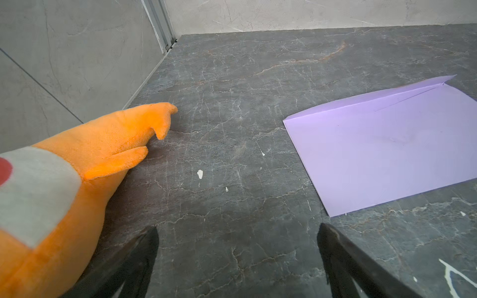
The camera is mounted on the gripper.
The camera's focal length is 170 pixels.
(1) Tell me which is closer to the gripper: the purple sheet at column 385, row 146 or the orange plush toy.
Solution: The orange plush toy.
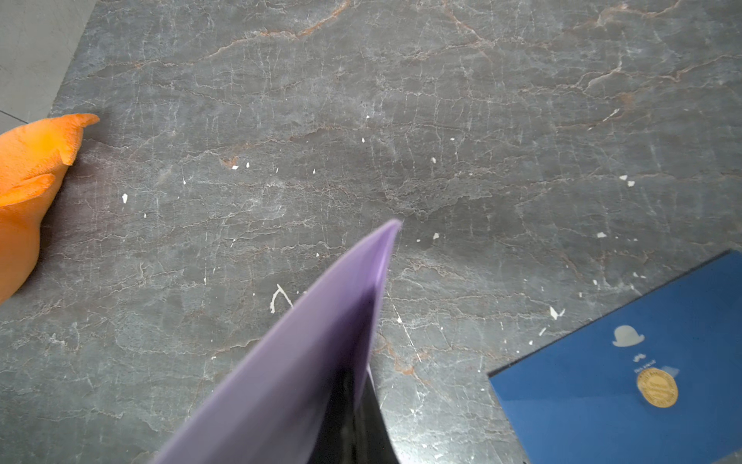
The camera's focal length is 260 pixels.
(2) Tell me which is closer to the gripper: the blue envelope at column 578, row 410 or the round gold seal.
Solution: The blue envelope.
